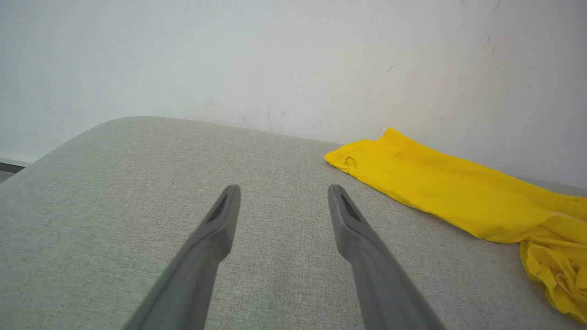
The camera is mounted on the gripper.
Kindly provide the distance between the surface at [43, 172] and the surface at [476, 123]. [mm] Just the number.

765

Kindly provide the distance between the surface at [309, 239] and the garment at [458, 196]. [mm] Just the number.

212

Kindly provide the distance between the surface at [337, 282] and the surface at [364, 93]. [mm] Just the number.

408

Kindly provide the distance between the surface at [527, 268] and the surface at [423, 24]. [mm] Just the number.

406

how far away is the garment at [458, 196] from the camera in this shot
[mm] Just the number.

286

Say whether the surface at [423, 24] is located less than 700 millimeters from the camera that shot this. Yes or no?

yes

Is it more than 600 millimeters from the camera to the surface at [43, 172]? Yes or no?

no

